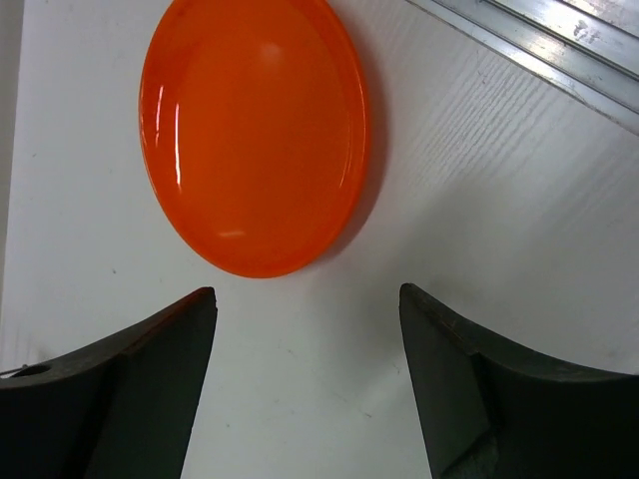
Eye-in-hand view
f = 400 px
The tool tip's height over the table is 2.0 inches.
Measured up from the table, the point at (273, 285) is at 0.0 inches.
